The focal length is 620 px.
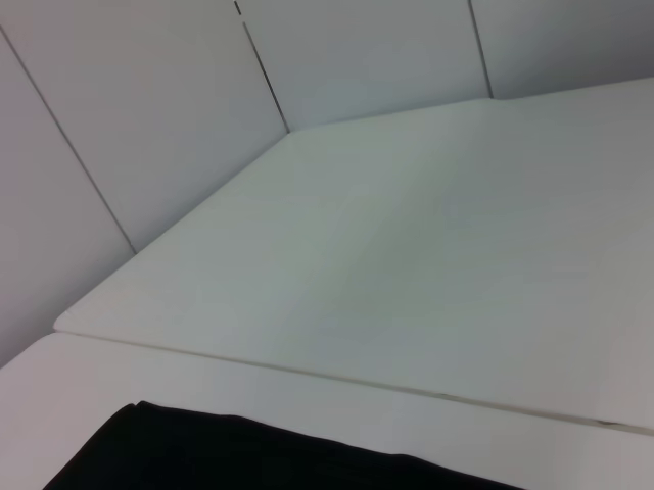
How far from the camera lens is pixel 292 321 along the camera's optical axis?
61.0 centimetres

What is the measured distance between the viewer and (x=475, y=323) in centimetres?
50.6

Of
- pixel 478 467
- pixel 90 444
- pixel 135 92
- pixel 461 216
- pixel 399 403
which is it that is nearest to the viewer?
pixel 478 467

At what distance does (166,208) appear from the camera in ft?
3.246

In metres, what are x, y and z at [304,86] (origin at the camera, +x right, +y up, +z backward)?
(-0.051, 0.284, -1.096)

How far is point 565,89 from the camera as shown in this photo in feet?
2.873

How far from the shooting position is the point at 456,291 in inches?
21.79

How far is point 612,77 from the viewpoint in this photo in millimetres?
841

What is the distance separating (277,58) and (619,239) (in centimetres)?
72.2

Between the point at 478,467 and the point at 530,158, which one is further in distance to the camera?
the point at 530,158

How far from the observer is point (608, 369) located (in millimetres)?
417

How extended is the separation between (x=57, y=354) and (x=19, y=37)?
0.409 m

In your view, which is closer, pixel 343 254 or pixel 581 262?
pixel 581 262

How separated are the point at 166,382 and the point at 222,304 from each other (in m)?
0.119

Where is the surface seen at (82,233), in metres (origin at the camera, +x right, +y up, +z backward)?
(-0.357, 0.019, -0.890)

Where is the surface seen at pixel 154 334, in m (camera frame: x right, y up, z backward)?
(-0.198, -0.097, -0.691)

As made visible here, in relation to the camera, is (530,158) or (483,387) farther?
(530,158)

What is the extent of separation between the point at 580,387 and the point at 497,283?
0.145 metres

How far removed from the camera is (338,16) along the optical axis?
3.209 feet

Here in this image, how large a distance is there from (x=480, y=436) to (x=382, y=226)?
34.2 cm

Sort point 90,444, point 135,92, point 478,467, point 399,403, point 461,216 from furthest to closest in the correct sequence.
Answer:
point 135,92 > point 461,216 > point 90,444 > point 399,403 > point 478,467

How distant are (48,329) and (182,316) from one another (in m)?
0.274

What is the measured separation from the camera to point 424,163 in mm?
824
